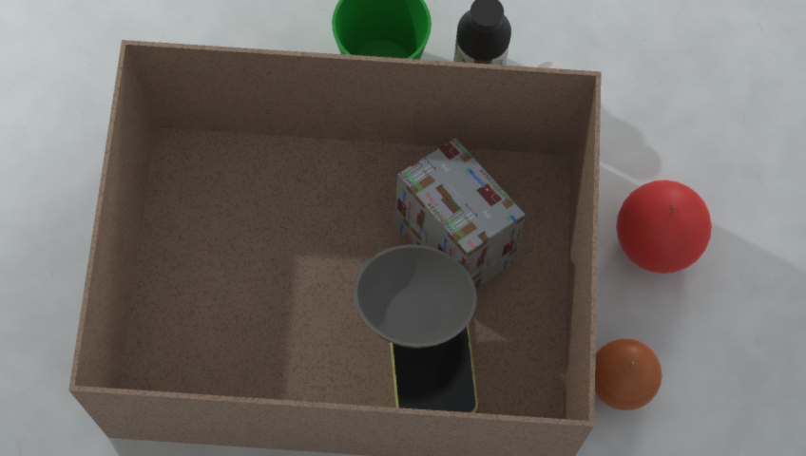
Query: please estimate depth for the bottle at (483, 34)
Answer in feet.
Result: 4.2 ft
Query: please estimate depth for the bowl at (414, 295)
Answer in feet.
Result: 4.1 ft
Query: please estimate depth for the cup at (382, 28)
Answer in feet.
Result: 4.5 ft
Query: please estimate depth for the box at (458, 212)
Answer in feet.
Result: 4.0 ft
Query: please estimate depth for point (329, 4)
Answer in feet.
Result: 4.6 ft
Query: please estimate depth for point (151, 6)
Answer in feet.
Result: 4.6 ft
